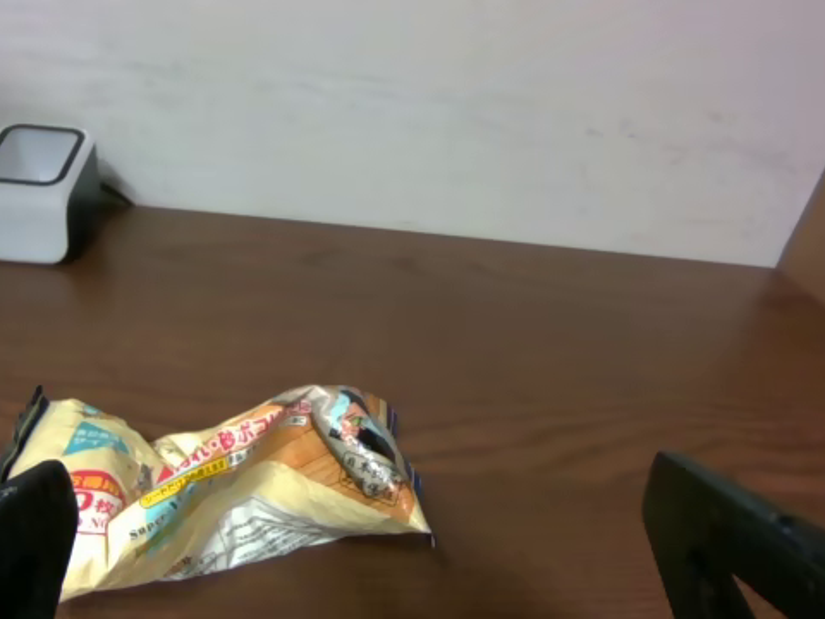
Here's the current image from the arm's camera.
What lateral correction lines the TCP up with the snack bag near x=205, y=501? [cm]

left by 6.0 cm

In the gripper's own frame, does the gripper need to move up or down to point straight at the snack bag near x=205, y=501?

down

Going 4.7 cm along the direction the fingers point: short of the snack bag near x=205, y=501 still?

yes

